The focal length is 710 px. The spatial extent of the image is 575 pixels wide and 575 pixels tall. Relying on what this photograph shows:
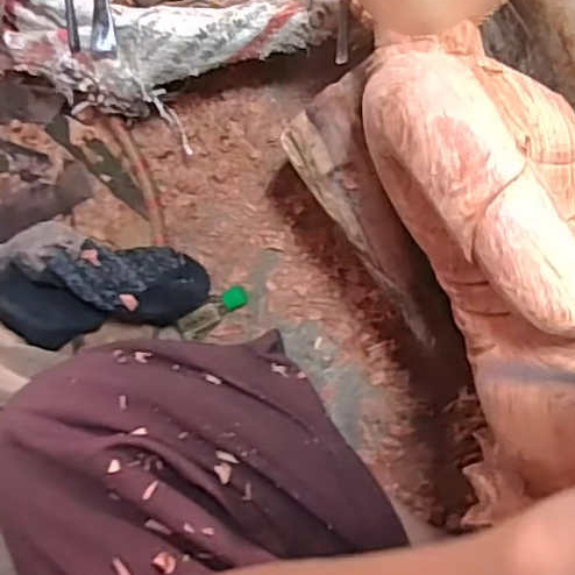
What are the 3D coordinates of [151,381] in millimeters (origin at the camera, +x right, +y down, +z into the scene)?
(-75, 51, 400)

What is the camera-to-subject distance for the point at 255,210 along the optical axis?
0.443 metres

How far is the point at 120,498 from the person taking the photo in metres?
0.354

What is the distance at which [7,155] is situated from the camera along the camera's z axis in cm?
46.6

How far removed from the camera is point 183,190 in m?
0.453

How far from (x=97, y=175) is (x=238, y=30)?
15.1 centimetres

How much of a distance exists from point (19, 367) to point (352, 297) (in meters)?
0.220

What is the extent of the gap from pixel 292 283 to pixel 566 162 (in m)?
0.222

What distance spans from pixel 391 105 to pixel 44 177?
11.71 inches

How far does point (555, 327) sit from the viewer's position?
0.223m

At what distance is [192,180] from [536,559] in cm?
33.9

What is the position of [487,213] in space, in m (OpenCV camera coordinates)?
(0.065, -0.025, 0.226)

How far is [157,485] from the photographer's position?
1.160 ft

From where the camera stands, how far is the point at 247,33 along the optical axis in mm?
356

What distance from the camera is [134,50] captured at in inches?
14.74

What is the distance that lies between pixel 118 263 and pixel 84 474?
12.8 cm

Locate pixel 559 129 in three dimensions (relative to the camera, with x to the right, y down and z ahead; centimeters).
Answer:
(9.8, -5.7, 24.9)

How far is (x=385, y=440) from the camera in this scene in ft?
1.483
